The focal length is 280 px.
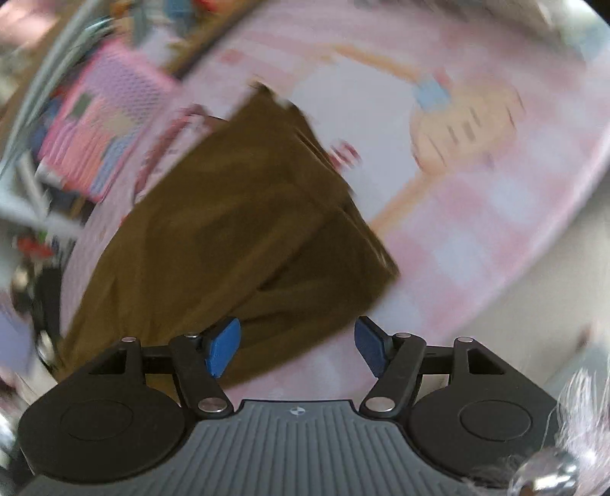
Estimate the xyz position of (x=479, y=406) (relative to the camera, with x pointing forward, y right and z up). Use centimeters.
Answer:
(4.9, 4.2, -3.5)

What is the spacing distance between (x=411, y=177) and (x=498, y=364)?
14.1 centimetres

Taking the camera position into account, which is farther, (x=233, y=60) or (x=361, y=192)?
(x=233, y=60)

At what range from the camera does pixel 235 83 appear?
1.120ft

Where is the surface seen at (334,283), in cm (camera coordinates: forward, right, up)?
(18.4, 2.6, -1.8)

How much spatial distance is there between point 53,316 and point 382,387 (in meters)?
0.843

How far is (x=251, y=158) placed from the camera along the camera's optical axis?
0.823 feet

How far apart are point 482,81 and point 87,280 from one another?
693mm

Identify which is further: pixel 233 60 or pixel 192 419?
pixel 233 60

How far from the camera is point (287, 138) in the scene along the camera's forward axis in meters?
0.236

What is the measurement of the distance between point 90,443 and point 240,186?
0.234m

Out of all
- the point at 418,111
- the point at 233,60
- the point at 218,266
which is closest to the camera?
the point at 418,111

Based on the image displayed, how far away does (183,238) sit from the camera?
0.268 m

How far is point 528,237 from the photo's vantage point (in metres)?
0.125

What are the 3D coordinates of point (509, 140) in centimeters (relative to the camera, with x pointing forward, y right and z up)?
(14.0, 14.4, 7.7)

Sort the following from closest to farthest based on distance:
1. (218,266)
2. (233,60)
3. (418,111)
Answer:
(418,111) → (218,266) → (233,60)

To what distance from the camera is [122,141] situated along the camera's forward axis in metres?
0.483

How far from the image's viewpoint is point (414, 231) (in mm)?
167

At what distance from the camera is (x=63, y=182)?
0.497 metres

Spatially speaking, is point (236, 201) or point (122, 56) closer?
point (236, 201)

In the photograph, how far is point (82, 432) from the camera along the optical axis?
0.038m

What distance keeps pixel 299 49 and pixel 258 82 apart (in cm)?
6.8

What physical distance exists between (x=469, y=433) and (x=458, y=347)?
4.1 centimetres
